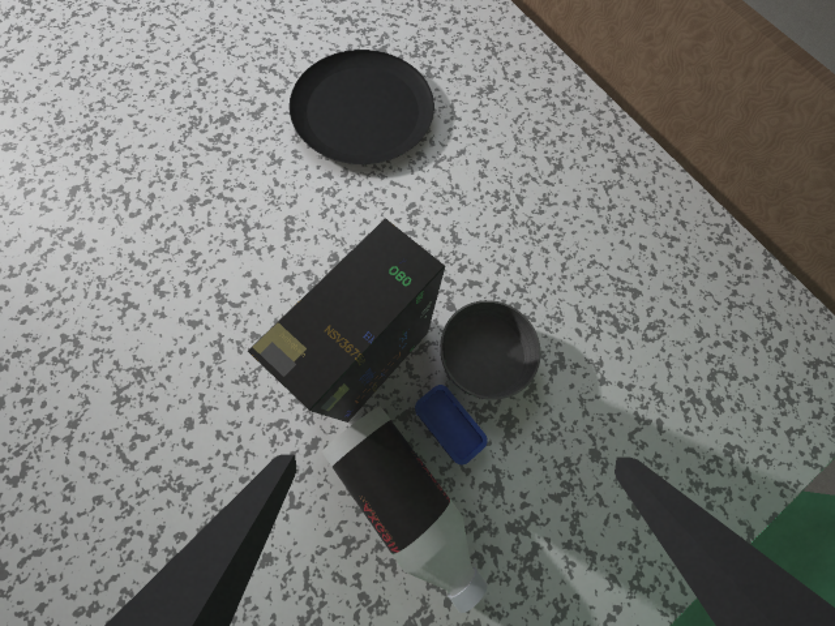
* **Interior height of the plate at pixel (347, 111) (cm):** 1
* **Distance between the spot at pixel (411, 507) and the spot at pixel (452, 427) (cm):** 9
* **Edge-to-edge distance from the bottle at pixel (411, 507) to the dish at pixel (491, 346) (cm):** 7
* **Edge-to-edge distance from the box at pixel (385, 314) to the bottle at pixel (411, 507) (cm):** 1
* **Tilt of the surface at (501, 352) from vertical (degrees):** 90
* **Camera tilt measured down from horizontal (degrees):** 72
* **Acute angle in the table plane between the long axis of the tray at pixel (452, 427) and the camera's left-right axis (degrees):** 51
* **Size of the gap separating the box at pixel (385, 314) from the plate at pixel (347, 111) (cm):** 17
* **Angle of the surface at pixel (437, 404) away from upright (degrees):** 90
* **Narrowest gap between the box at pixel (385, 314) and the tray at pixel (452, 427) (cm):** 4
